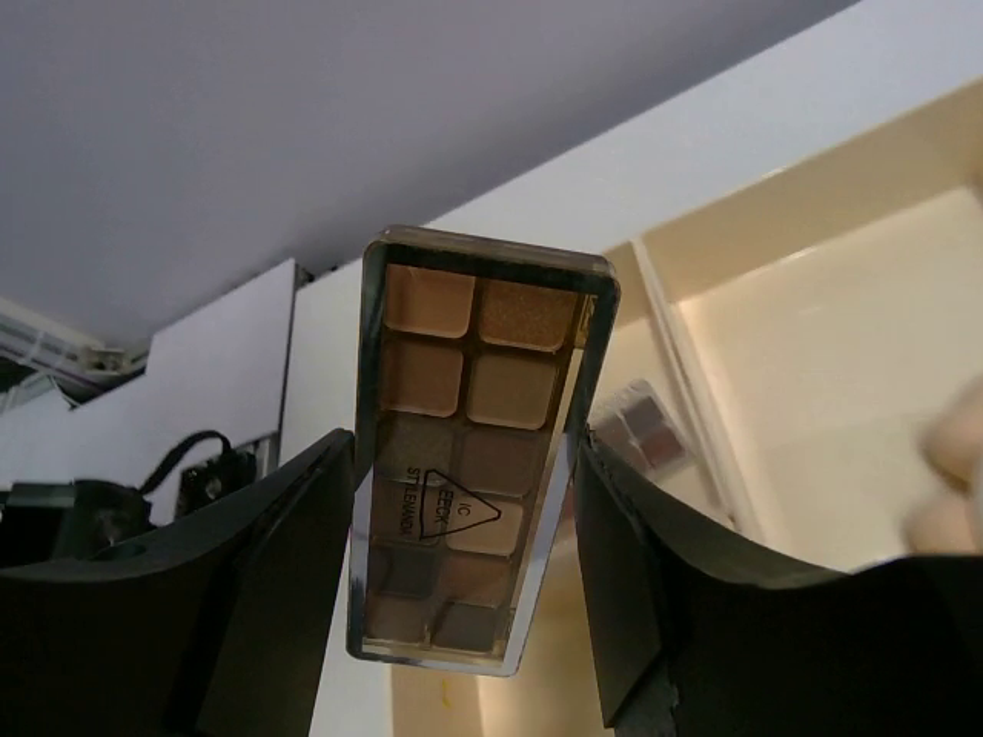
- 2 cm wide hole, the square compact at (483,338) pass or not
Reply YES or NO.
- NO
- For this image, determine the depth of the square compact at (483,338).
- Roughly 12.8 cm from the viewpoint.
